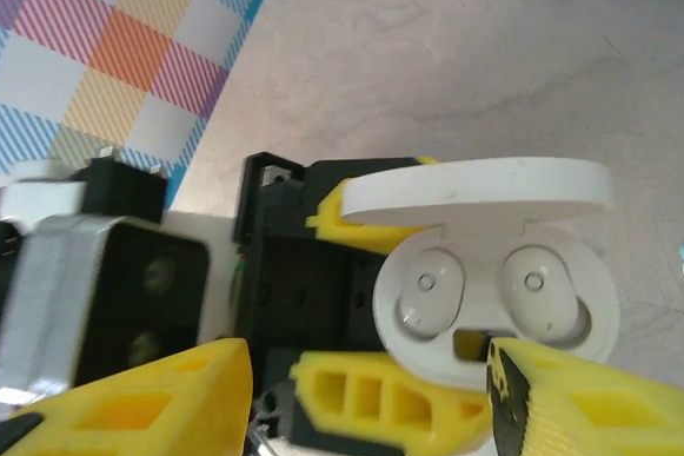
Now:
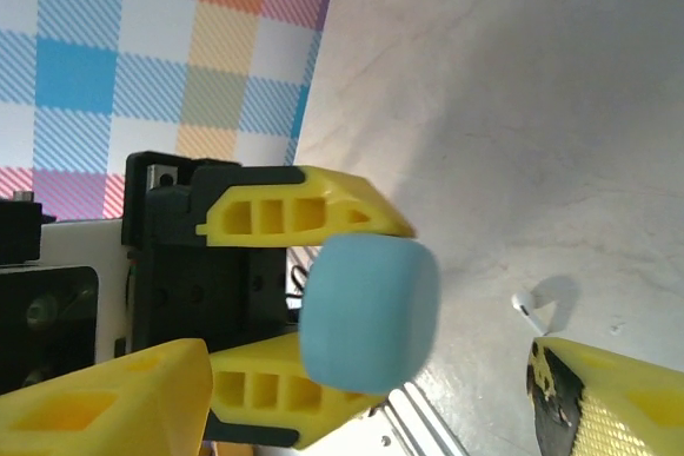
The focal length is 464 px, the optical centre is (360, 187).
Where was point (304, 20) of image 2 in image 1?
[190, 106]
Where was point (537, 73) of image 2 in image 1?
hidden
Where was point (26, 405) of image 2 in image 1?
on the gripper
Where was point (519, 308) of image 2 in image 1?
hidden
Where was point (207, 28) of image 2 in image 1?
[91, 94]
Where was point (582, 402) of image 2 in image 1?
on the gripper
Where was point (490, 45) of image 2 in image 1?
[370, 155]
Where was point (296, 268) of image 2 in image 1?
hidden
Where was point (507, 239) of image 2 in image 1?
hidden
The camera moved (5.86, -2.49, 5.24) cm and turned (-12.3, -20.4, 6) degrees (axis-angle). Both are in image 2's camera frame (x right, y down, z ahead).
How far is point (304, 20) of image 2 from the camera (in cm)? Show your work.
In image 1: (190, 106)
Lens distortion: small
With the camera's turn undone = (190, 106) rotated by (12.3, 20.4, -6) degrees = (345, 16)
Parallax in x = 345 - 304 = 41 px
Pixels from centre = 345 - 360 = -15 px
Depth = (focal length * move right - pixels from centre * move ahead) / parallax = (464 * 5.86 - (-15) * 5.24) / 41 = (2719.04 - (-78.6)) / 41 = 2797.64 / 41 = 68.2 cm
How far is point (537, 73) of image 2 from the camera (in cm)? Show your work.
In image 1: hidden, so can't triangulate
Depth by eye ≈ 33.1 cm
